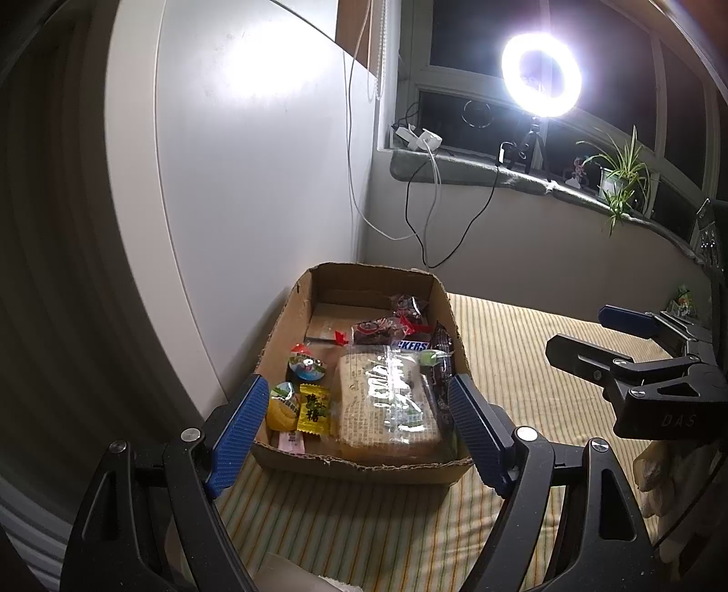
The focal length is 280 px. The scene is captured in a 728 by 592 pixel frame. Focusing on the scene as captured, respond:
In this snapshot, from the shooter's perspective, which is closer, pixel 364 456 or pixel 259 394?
pixel 259 394

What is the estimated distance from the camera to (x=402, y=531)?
6.09 inches

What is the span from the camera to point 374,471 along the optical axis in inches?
5.73

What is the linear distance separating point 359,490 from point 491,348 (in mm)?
242

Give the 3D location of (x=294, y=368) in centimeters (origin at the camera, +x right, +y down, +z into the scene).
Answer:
(-6.2, 6.4, 26.2)

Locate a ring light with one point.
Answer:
(541, 75)

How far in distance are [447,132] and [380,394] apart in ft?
4.874

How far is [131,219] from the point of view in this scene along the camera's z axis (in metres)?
0.107

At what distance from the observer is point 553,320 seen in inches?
15.10

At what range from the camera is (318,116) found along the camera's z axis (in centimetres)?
30.8

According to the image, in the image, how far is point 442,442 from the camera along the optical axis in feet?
0.624

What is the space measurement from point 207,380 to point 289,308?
11.7cm

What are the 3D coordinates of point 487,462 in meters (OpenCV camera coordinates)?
(0.040, 0.049, 0.069)

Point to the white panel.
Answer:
(255, 68)

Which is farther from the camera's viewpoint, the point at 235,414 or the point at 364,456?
the point at 364,456

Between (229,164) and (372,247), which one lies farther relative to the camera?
(372,247)

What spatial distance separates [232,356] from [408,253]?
597 mm

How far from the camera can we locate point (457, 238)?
69.4 centimetres

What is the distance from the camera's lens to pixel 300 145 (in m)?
0.288
